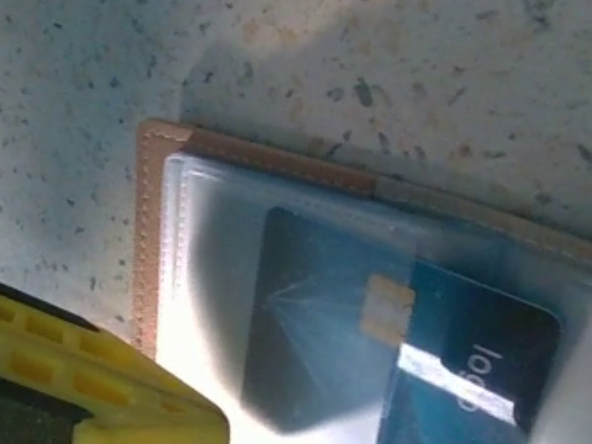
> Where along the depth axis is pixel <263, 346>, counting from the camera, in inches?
~5.4 in
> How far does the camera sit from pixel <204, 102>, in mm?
~147 mm
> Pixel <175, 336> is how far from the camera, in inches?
~6.1 in
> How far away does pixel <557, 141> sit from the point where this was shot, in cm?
~10.5 cm
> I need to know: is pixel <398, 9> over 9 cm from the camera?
yes
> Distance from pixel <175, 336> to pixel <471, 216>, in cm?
~7.4 cm
